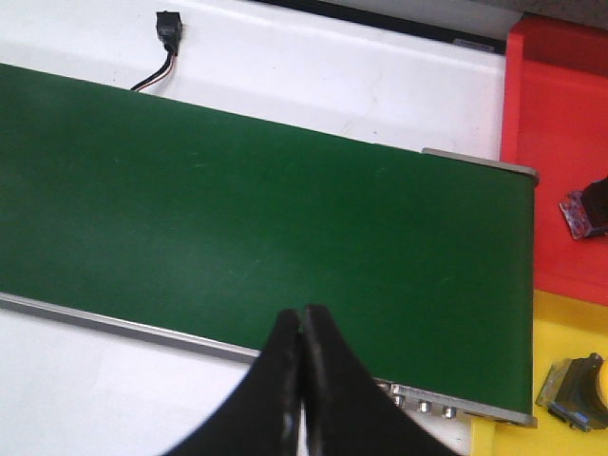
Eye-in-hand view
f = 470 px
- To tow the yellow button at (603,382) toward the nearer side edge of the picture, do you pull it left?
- no
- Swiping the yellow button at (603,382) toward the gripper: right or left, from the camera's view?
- left
